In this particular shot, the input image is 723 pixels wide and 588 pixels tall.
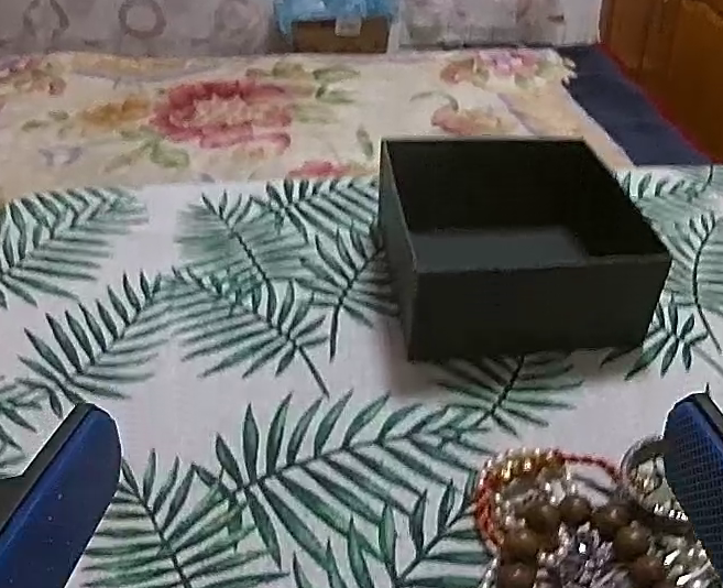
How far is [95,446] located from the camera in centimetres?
10.7

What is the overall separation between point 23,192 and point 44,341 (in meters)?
0.72

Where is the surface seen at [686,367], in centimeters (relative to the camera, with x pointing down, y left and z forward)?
(4.1, -16.5, 31.9)

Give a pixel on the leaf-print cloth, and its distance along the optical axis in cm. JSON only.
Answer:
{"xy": [285, 458], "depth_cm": 27.8}

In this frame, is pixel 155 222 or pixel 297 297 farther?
pixel 155 222

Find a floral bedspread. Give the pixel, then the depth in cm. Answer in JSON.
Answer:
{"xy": [230, 111], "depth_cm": 121.6}

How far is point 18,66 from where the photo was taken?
1.26 metres

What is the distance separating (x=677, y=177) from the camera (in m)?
0.47

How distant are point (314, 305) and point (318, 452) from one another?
9.6 centimetres

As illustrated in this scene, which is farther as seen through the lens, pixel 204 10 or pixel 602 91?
pixel 204 10

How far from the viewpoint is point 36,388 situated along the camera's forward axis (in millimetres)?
299

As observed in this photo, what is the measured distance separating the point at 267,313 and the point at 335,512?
0.411 feet

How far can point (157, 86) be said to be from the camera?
129.6cm

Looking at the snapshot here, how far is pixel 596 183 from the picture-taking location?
14.78 inches

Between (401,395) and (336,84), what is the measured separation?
3.718 feet

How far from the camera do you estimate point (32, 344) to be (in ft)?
1.06

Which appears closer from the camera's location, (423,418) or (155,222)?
(423,418)

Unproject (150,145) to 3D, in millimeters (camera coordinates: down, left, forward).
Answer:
(-247, 365, 1105)

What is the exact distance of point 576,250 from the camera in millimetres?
397
